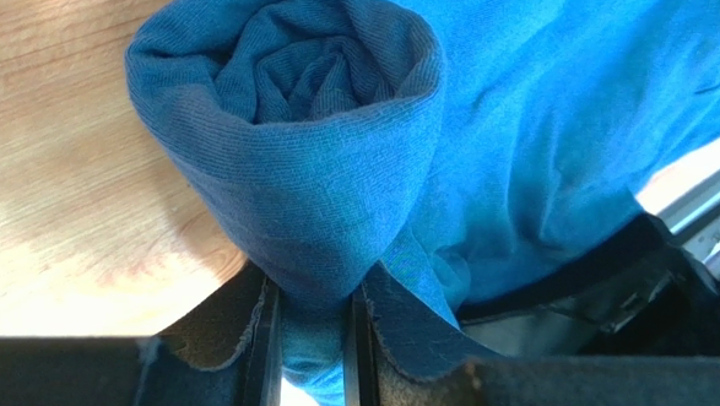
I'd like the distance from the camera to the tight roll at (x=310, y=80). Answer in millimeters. 125
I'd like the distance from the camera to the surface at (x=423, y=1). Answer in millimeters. 134
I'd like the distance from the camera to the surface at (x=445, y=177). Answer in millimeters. 181
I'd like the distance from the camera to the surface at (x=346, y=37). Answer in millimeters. 123
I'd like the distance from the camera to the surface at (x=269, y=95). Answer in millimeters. 121
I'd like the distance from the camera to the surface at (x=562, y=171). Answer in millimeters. 221
